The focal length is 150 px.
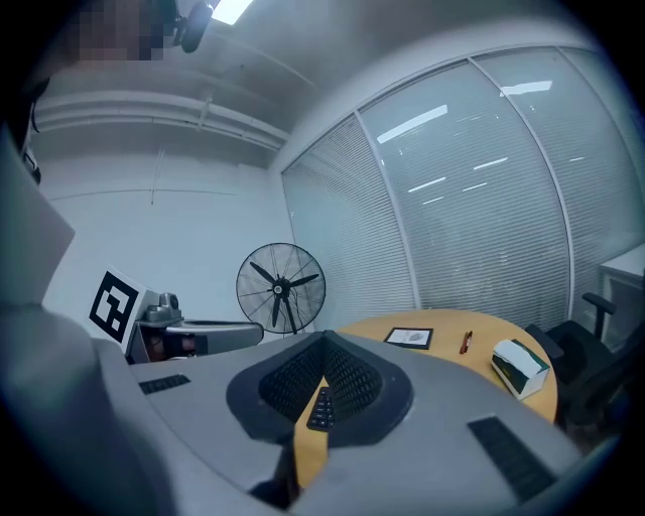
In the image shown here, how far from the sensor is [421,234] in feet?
2.672

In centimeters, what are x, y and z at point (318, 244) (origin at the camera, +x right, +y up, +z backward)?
(-4.4, 11.5, -135.2)

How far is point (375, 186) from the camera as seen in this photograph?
0.968 meters

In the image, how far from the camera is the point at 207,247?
1139mm

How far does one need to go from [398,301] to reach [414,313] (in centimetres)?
18.1

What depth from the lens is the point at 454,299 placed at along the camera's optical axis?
718 mm

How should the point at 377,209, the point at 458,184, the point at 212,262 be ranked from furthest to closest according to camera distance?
the point at 212,262, the point at 377,209, the point at 458,184

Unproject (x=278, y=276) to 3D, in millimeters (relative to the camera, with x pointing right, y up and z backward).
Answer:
(-362, -156, -1181)

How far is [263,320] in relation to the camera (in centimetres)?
110.5

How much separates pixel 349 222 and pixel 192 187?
153.0 cm

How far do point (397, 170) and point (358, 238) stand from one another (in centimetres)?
53.7

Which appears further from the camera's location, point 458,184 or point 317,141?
point 317,141

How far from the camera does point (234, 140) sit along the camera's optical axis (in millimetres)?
1516

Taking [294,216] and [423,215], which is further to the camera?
[294,216]

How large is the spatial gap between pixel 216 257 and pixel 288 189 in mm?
994

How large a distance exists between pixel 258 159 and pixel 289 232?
1.107 m

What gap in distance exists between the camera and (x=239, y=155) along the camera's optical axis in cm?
151.3

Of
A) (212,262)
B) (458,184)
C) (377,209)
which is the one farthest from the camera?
(212,262)

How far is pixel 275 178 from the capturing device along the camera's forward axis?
5.348 feet

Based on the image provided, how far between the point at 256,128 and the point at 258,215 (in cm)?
94.4

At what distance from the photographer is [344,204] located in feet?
3.752

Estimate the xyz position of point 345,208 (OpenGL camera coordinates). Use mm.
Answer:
(165, 383, -1145)
